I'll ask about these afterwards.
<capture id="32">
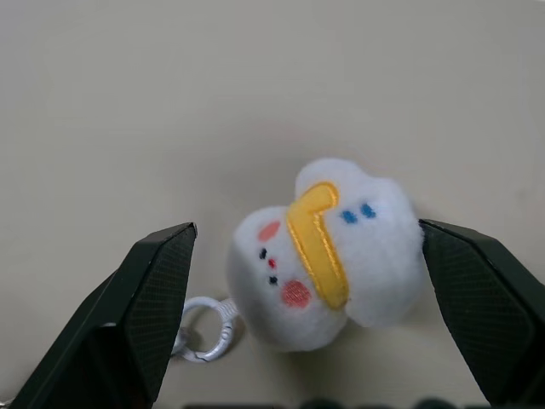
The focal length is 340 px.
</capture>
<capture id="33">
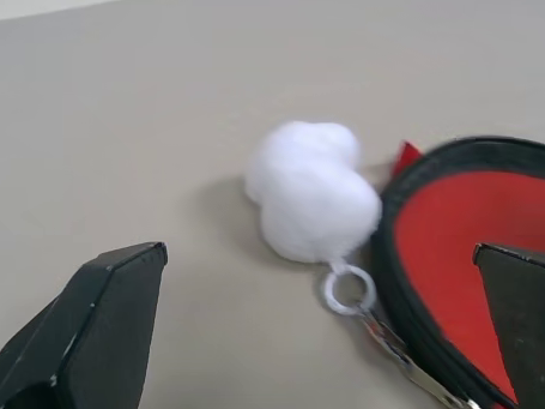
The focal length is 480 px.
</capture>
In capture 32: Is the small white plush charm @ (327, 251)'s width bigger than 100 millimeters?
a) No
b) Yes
a

